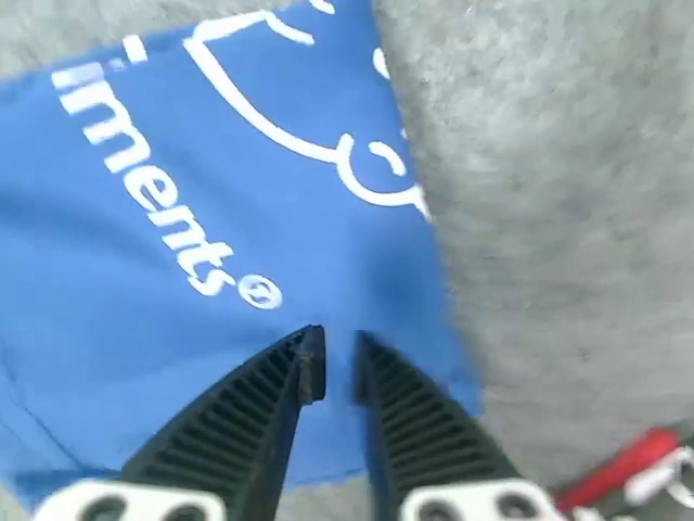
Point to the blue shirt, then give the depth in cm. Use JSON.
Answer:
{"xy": [163, 271], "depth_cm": 15.9}

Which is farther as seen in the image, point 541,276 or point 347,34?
point 541,276

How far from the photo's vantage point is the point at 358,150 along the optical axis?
0.520 ft

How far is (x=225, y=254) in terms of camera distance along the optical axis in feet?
0.523

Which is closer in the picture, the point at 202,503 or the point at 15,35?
the point at 202,503

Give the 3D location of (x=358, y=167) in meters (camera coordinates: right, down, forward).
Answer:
(0.000, -0.030, 0.160)

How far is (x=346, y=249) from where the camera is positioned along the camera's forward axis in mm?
168

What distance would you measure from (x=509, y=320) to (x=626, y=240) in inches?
2.09

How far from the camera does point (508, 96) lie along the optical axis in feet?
0.552

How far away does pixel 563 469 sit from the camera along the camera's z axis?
0.209 meters

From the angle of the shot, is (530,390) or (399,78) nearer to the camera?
(399,78)

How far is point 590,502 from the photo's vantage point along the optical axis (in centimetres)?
19.7

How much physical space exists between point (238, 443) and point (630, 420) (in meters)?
0.183

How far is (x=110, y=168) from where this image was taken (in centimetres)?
15.1

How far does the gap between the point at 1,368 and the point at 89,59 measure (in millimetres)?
110

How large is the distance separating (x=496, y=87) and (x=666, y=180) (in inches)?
2.94

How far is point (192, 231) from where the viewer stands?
0.515 feet

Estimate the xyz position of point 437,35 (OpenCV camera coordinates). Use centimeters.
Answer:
(2.6, -7.4, 16.1)
